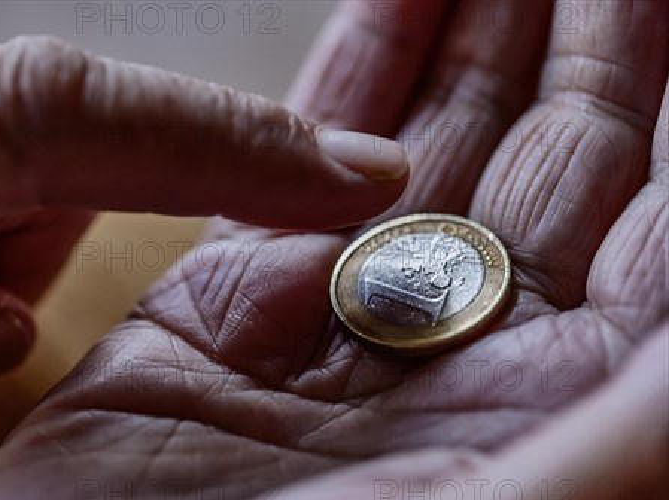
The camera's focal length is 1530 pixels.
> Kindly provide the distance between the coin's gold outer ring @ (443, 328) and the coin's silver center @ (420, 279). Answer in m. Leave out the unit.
0.012
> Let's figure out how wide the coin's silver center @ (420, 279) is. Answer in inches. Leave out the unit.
0.6
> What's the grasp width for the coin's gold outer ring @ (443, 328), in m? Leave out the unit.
0.023
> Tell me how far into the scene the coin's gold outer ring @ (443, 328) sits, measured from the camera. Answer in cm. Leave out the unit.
18.7
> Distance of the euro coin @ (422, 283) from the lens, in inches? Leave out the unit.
7.7
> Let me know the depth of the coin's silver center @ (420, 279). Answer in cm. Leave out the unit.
19.7
